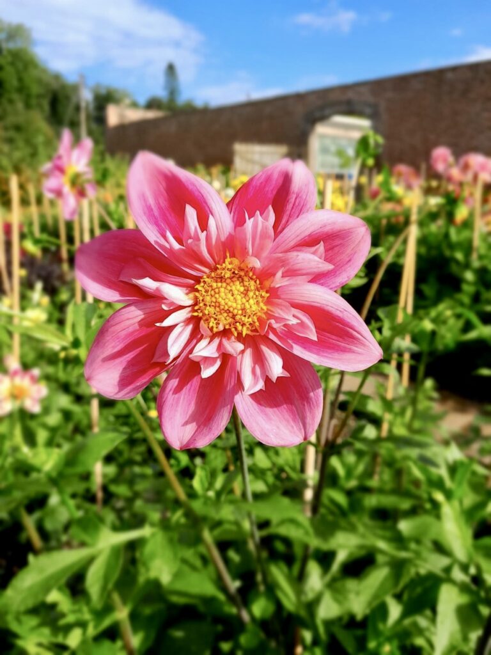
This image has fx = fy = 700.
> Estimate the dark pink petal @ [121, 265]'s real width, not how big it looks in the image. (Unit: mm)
23 millimetres
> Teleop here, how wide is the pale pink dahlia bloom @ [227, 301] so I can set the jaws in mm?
98 millimetres
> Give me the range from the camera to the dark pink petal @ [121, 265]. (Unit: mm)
227 millimetres
